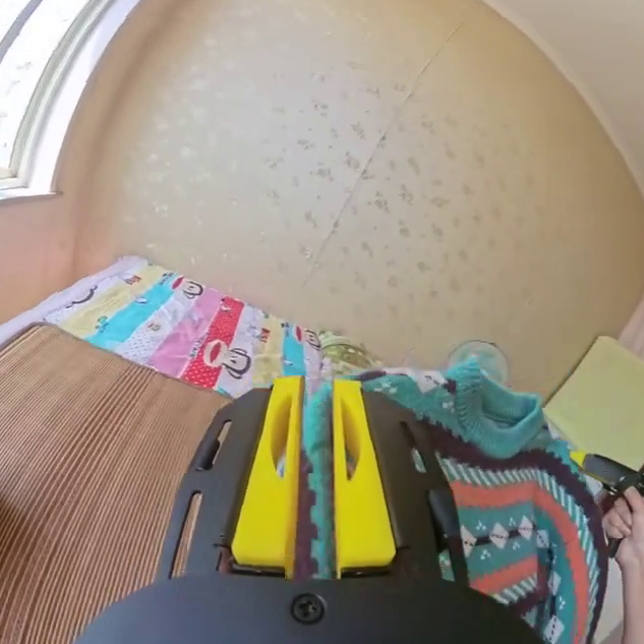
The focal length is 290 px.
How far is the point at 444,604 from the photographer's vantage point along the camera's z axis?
0.114 ft

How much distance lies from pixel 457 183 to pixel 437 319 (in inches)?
33.83

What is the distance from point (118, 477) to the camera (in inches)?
18.91

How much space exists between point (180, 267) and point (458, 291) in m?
1.710

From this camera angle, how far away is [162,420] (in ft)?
2.273

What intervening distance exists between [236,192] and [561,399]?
2.904 m

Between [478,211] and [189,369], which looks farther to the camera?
[478,211]

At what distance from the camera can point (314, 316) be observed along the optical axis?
177.8cm

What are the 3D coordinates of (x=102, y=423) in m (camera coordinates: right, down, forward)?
(-0.569, 0.230, 0.579)

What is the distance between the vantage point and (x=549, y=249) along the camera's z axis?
162.6 centimetres

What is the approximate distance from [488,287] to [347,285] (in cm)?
94.2

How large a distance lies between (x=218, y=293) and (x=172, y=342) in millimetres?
643

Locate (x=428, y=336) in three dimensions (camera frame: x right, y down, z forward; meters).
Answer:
(0.711, 0.077, 1.854)

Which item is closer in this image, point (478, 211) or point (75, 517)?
point (75, 517)

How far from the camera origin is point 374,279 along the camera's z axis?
1.712 m

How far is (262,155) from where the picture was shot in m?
1.445

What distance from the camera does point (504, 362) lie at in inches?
59.54

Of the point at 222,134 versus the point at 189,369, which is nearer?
the point at 189,369

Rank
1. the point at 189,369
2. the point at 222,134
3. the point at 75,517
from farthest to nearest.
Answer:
the point at 222,134
the point at 189,369
the point at 75,517

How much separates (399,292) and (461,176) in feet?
2.634

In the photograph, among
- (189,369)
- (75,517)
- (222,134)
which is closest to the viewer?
(75,517)

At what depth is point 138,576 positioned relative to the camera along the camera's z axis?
317 millimetres

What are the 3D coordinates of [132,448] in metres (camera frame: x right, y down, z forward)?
(-0.470, 0.285, 0.568)
